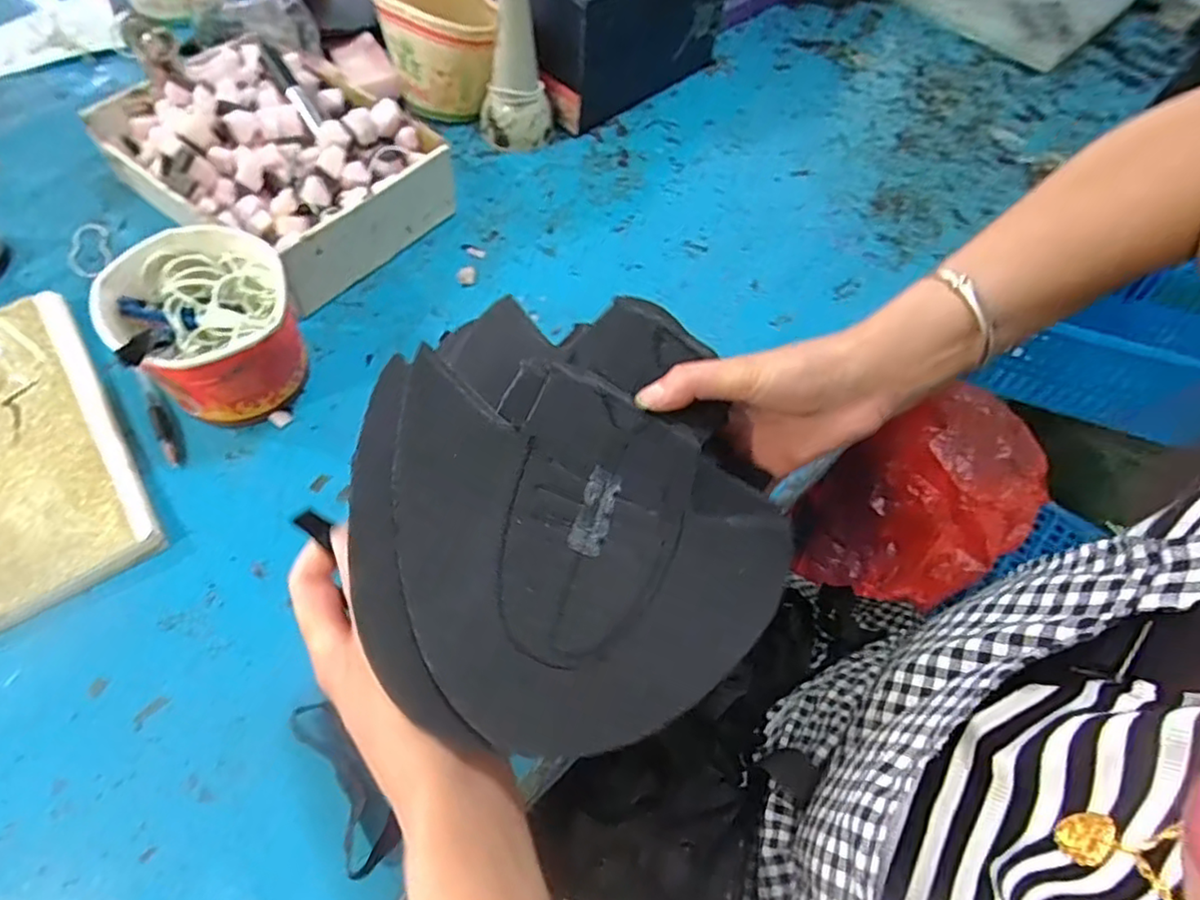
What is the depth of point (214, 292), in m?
0.402
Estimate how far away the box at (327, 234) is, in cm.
54.6
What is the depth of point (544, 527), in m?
0.279
